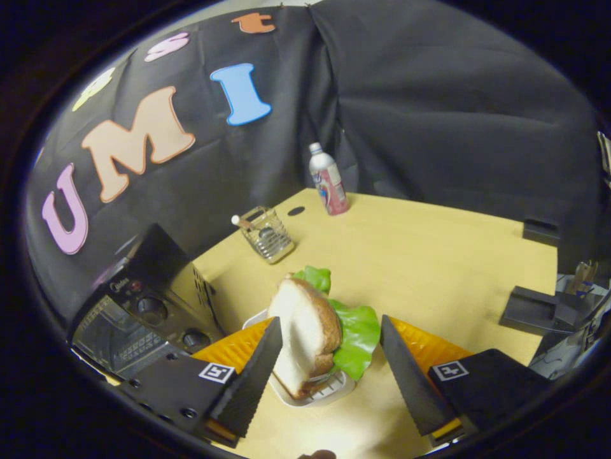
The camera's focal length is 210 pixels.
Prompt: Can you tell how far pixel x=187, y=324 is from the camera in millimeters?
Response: Roughly 188 millimetres

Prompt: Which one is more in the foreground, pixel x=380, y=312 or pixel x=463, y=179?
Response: Pixel x=380, y=312

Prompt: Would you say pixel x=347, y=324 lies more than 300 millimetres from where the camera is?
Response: No

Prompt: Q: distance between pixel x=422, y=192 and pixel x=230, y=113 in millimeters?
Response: Roughly 807 millimetres

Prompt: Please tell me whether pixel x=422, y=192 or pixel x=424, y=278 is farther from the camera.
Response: Pixel x=422, y=192

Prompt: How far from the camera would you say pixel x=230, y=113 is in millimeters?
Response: Roughly 577 millimetres

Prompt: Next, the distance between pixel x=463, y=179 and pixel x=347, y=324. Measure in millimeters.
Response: Roughly 735 millimetres

